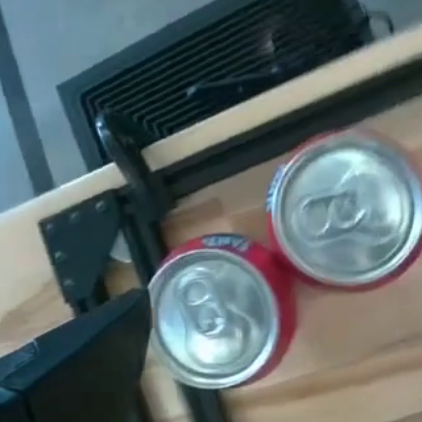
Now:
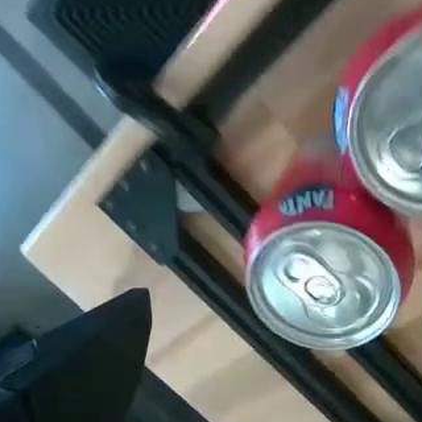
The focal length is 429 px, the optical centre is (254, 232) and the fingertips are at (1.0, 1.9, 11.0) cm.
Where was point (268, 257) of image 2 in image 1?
[177, 273]
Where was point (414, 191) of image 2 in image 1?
[311, 254]
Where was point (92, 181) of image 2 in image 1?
[46, 205]
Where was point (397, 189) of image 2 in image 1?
[299, 248]
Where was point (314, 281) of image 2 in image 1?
[205, 311]
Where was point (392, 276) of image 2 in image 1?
[271, 330]
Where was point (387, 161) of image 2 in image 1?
[297, 220]
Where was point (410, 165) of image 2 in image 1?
[314, 230]
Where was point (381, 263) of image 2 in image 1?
[267, 312]
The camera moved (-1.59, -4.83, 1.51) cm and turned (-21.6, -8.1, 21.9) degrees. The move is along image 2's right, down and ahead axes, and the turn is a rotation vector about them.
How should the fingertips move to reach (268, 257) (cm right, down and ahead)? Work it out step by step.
Match in image 1: (177, 273)
Lens distortion: small
Corrected for the turn = (177, 273) rotated by (21.6, 8.1, -21.9) degrees = (226, 127)
Parallax in y = 127 - 257 = -130 px
Pixels from centre = 127 - 232 = -105 px
Depth = (focal length · move down - pixels from centre · move ahead) / parallax = (429 · (-4.83) - (-105) · 1.51) / (-130) = (-2072.07 - (-158.55)) / (-130) = -1913.52 / (-130) = 14.7 cm
Right of the camera = (x - centre x) · depth / focal length = (268 - 254) · 14.7 / 429 = 0.5 cm
Down from the camera = (y - centre y) · depth / focal length = (257 - 232) · 14.7 / 429 = 0.9 cm
Offset = (right, down, depth) - fingertips = (0.5, 0.9, 14.7) - (1.0, 1.9, 11.0) = (-0.5, -1.0, 3.7) cm
Is that point where the fingertips would close? no
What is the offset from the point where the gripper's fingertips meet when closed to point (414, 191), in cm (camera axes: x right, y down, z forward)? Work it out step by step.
Match in image 1: (311, 254)
Lens distortion: small
Corrected for the turn = (311, 254) rotated by (21.6, 8.1, -21.9) degrees = (351, 51)
Parallax in y = 51 - 191 = -140 px
Pixels from centre = 51 - 232 = -181 px
Depth = (focal length · move down - pixels from centre · move ahead) / parallax = (429 · (-4.83) - (-181) · 1.51) / (-140) = (-2072.07 - (-273.31)) / (-140) = -1798.76 / (-140) = 12.8 cm
Right of the camera = (x - centre x) · depth / focal length = (414 - 254) · 12.8 / 429 = 4.8 cm
Down from the camera = (y - centre y) · depth / focal length = (191 - 232) · 12.8 / 429 = -1.2 cm
Offset = (right, down, depth) - fingertips = (4.8, -1.2, 12.8) - (1.0, 1.9, 11.0) = (3.8, -3.1, 1.8) cm
Is that point where the fingertips would close? no
